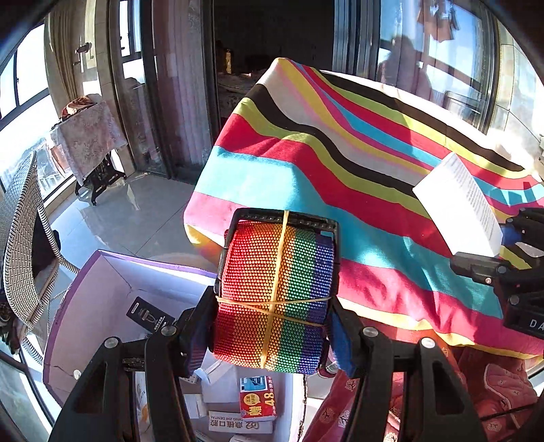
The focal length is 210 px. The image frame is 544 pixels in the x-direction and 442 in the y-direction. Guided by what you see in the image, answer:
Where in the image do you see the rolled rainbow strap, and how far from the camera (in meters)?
(280,292), 0.093 meters

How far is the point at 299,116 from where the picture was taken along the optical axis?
0.314 metres

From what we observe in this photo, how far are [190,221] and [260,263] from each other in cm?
15.9

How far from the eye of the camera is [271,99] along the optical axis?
0.914 feet

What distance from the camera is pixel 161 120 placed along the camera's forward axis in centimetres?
106.4

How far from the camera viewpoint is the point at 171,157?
1.275m

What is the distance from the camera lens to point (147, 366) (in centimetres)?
5.1

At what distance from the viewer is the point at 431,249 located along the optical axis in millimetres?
196

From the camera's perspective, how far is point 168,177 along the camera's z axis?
1.321m

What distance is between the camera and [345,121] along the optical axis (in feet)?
1.295

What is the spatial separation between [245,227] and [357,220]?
6.10 inches

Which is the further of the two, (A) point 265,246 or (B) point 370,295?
(B) point 370,295

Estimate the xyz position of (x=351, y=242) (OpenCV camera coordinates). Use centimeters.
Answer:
(8.0, 0.8, 19.2)

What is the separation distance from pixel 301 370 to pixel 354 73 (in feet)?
2.750

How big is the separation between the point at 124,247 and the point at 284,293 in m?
1.148

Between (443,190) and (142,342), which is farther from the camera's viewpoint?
(443,190)

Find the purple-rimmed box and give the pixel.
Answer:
[78, 282]

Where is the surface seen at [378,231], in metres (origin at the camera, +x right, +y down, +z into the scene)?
(0.124, -0.004, 0.216)

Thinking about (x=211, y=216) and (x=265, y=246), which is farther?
(x=211, y=216)
